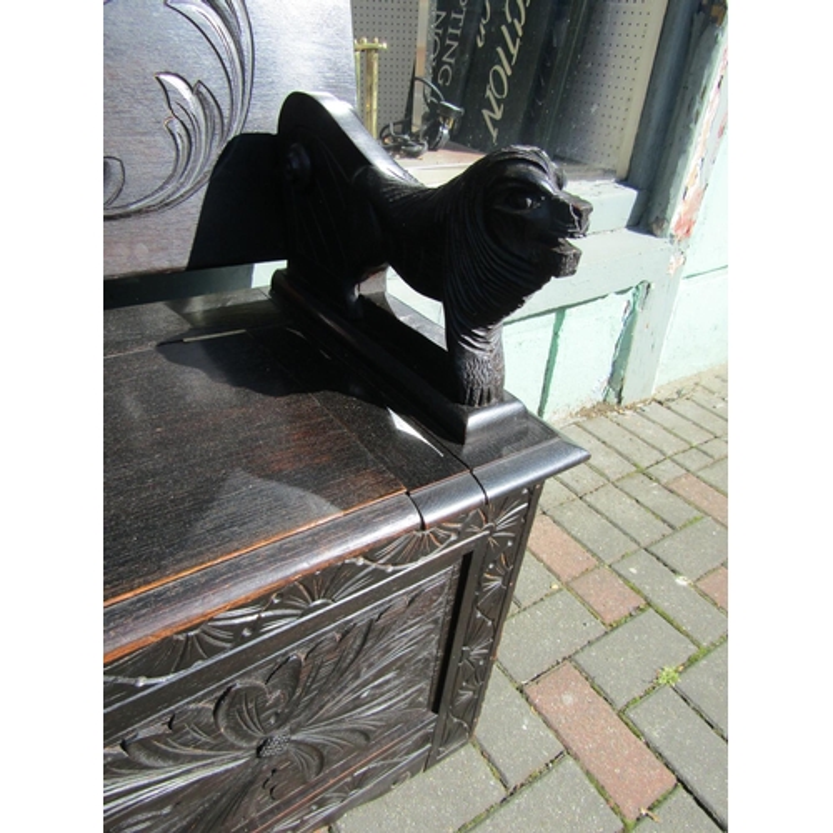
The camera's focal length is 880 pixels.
<question>From the camera's point of view, which is nearer: the red brick paver at <600, 740> or the carved wooden lion figure?</question>
<answer>carved wooden lion figure</answer>
<question>is point <277, 182> further away than 20 in from cam
Answer yes or no.</question>
<answer>yes</answer>
<question>Are the camera and point <623, 250> separated by more than 40 in? Answer yes or no.</question>
<answer>yes</answer>
<question>What's the depth of point <189, 75> in this frame (inches)? Round it. Number only.</question>
<answer>29</answer>
<question>Point <302, 32> is how far from the camera (inches)? Round it. Number only.</question>
<answer>31</answer>
<question>Please determine how far apart the carved wooden lion figure at <480, 250> and the red brick paver at <600, 740> are. (in inches) Round it. Number only.</question>
<answer>22</answer>
